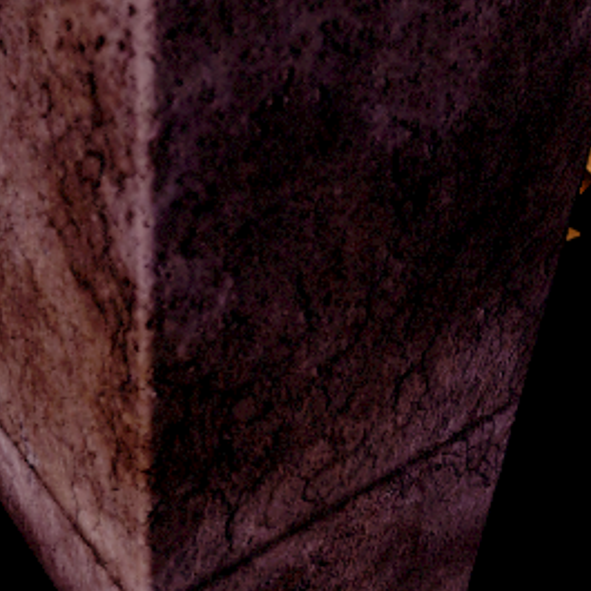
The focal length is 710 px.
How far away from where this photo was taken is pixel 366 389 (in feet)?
2.40

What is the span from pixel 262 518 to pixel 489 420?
40cm

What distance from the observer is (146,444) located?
549mm

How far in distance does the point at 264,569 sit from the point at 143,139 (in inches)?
19.2

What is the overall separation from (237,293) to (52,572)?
485 mm

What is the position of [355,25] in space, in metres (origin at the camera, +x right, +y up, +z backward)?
(0.04, 0.20, -0.52)

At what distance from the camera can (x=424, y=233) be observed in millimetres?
689

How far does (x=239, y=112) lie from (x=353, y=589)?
2.14 ft

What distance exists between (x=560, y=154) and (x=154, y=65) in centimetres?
54

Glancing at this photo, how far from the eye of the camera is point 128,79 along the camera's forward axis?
435 millimetres

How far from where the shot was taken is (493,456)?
1030 mm

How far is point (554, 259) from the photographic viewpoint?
0.90 metres

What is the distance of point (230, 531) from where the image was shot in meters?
0.67

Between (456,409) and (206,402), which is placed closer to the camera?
(206,402)

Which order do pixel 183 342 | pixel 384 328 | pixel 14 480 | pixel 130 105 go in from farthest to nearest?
pixel 14 480 → pixel 384 328 → pixel 183 342 → pixel 130 105

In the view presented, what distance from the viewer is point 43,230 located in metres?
0.60

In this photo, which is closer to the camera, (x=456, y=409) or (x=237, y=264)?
(x=237, y=264)

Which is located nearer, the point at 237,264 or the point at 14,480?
the point at 237,264

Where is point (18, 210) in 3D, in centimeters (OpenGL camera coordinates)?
(-25, 8, -63)

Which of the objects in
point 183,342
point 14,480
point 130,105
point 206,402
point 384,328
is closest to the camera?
point 130,105

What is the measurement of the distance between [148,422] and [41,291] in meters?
0.18

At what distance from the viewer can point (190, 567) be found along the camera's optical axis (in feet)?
2.14

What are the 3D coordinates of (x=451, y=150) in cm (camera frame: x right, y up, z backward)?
(14, 14, -66)
